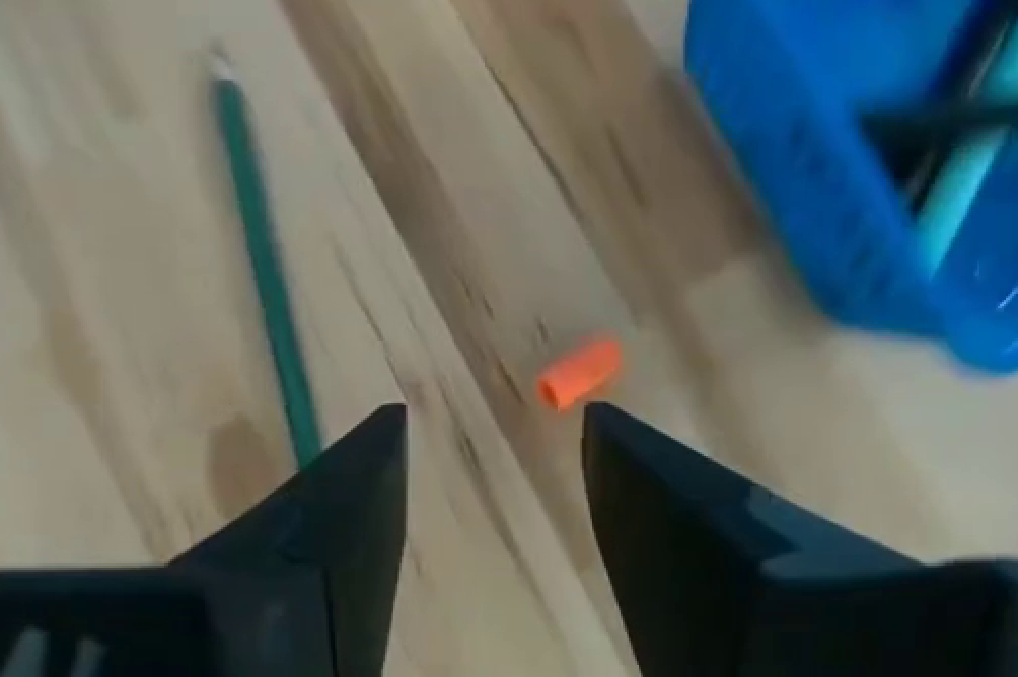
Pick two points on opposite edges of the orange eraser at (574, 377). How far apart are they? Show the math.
True size ~ 2.4 cm
Endpoints: (539, 397), (621, 351)
Size in pixels = sqrt((621 - 539)**2 + (397 - 351)**2) = 94 px
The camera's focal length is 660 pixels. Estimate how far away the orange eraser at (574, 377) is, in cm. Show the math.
Distance = focal length * true size / size in pixels = 660 * 2.4 / 94 = 16.9 cm
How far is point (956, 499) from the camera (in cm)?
16.3
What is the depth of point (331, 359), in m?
0.17
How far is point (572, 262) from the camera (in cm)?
17.7
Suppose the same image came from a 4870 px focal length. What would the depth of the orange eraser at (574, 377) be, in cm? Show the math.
Distance = focal length * true size / size in pixels = 4870 * 2.4 / 94 = 124.3 cm
